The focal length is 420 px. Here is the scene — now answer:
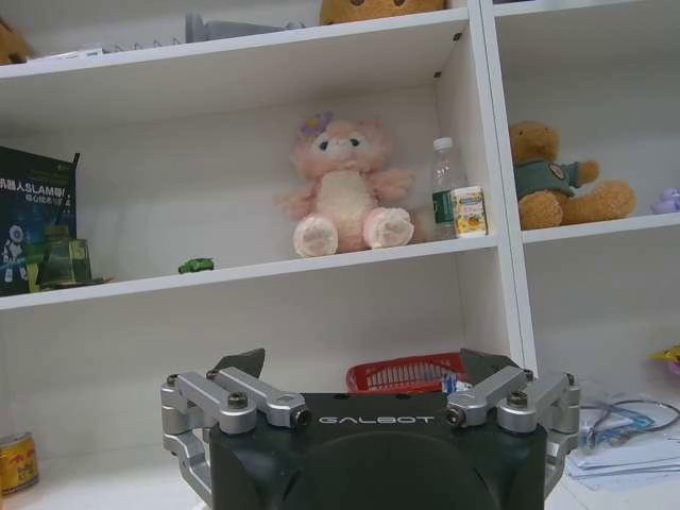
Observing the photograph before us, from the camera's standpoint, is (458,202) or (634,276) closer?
(458,202)

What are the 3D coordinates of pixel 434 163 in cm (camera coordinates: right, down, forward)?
(16.6, -17.6, 74.6)

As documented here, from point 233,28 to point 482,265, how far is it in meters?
0.572

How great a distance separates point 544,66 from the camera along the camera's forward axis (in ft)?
2.730

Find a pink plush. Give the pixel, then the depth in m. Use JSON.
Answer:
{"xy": [345, 191], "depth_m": 0.731}

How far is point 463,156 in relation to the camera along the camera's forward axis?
0.735m

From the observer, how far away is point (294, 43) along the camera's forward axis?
0.626m

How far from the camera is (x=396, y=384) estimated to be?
33.81 inches

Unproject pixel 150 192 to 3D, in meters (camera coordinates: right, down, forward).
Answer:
(-0.396, -0.143, 0.864)

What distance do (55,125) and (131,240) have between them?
0.264 m

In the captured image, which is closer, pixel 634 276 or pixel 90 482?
pixel 90 482

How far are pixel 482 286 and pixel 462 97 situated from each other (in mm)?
324

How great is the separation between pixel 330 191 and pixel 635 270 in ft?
2.182

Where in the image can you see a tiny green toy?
[197, 267]

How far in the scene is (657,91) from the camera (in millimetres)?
867

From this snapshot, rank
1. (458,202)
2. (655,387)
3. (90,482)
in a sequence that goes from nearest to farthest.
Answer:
(458,202), (90,482), (655,387)

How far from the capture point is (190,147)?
862mm

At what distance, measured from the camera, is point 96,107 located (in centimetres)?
75.9

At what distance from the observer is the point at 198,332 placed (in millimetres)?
869
